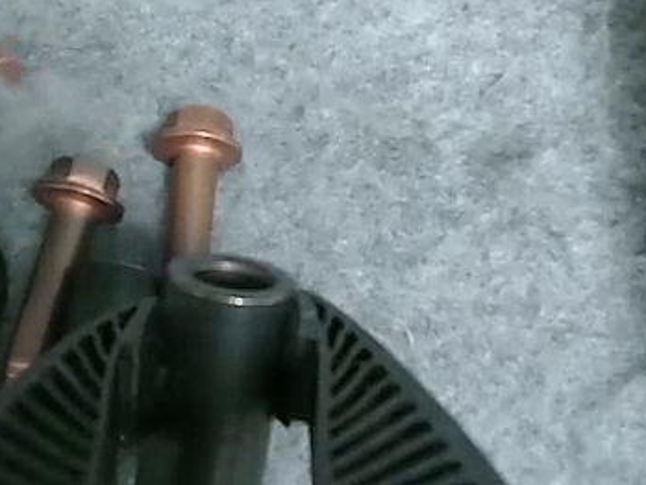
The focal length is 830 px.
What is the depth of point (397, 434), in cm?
9.6
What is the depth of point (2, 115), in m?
0.197
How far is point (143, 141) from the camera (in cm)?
19.2
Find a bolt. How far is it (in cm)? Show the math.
Pixel: (195, 141)
Edge pixels: (189, 105), (210, 239)
Size in pixels = sqrt((210 - 189)^2 + (239 - 105)^2) = 136 px
Physical size: about 3.0 cm
Depth = focal length * physical size / size in pixels = 830 * 3.0 / 136 = 18.3 cm
